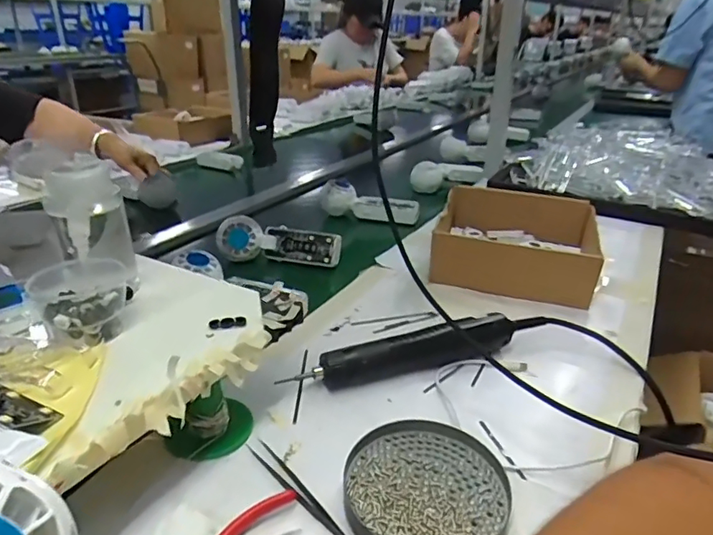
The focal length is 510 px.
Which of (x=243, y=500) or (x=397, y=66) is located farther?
(x=397, y=66)

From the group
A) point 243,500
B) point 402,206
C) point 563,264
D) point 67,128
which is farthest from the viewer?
point 67,128

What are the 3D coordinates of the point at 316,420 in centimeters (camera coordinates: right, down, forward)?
(-3.4, 13.0, 43.7)

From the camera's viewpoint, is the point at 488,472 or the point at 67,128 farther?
the point at 67,128

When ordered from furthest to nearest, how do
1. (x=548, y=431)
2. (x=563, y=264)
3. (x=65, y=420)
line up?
1. (x=563, y=264)
2. (x=548, y=431)
3. (x=65, y=420)

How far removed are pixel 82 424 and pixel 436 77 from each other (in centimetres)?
269.3

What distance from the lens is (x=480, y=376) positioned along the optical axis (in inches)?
19.17

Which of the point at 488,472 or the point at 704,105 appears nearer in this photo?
the point at 488,472

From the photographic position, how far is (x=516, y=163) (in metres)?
1.114

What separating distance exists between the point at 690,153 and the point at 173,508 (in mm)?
1184

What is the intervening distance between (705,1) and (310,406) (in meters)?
2.259

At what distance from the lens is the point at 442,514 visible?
342 millimetres

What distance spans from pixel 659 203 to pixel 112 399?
938 mm

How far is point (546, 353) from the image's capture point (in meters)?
0.524

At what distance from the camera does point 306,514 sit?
1.134 ft

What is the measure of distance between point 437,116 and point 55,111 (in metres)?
1.635

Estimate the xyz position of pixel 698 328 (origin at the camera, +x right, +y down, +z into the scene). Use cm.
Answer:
(85.5, 15.2, 128.4)

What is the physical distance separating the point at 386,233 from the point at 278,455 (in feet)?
1.846

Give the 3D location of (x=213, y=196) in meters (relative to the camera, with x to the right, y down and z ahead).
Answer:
(-0.349, -0.173, 1.253)

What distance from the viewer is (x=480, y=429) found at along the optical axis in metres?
0.431

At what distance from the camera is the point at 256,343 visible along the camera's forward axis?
0.384 metres

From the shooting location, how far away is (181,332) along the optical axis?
0.392 m

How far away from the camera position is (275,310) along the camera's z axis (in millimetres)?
423
